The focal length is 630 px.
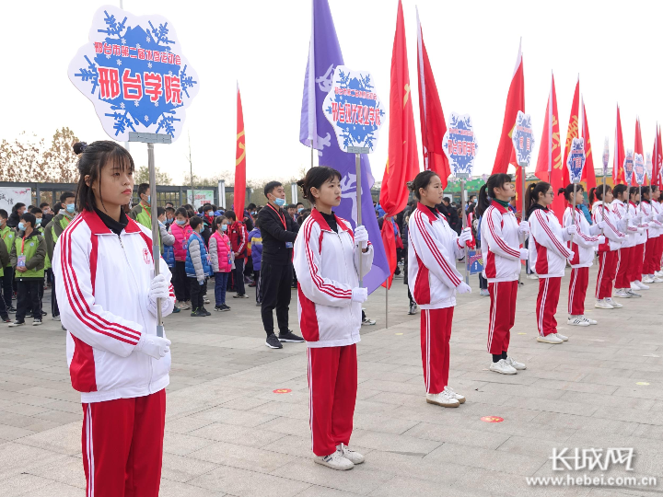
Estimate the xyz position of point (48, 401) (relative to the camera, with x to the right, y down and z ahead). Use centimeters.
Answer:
(-256, 139, 569)

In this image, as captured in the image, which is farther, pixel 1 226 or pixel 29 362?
pixel 1 226

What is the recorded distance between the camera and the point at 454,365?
667 centimetres

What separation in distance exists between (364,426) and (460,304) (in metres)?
6.92

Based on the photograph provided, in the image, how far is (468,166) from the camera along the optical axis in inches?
364

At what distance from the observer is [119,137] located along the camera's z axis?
128 inches

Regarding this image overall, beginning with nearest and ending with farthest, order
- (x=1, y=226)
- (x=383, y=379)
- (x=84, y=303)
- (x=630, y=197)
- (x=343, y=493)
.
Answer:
(x=84, y=303) < (x=343, y=493) < (x=383, y=379) < (x=1, y=226) < (x=630, y=197)

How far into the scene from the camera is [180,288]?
11.8 m

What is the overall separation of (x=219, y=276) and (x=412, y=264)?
673cm

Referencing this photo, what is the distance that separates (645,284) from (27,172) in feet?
101

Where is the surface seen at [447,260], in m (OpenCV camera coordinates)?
(0.95, 0.10, 5.16)

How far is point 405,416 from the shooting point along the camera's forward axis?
16.5ft

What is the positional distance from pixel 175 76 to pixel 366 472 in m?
2.66

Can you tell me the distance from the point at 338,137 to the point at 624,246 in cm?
754

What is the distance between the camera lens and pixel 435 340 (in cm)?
520

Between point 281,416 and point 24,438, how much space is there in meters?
1.93

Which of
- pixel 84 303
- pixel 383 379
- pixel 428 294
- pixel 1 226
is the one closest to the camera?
pixel 84 303

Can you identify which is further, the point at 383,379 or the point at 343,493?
the point at 383,379

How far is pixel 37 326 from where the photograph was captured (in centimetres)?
1016

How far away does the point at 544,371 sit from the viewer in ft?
20.9

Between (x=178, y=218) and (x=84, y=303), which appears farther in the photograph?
(x=178, y=218)

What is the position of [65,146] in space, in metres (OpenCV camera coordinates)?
(-14.41, -5.52, 34.16)

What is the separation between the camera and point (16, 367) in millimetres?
7141
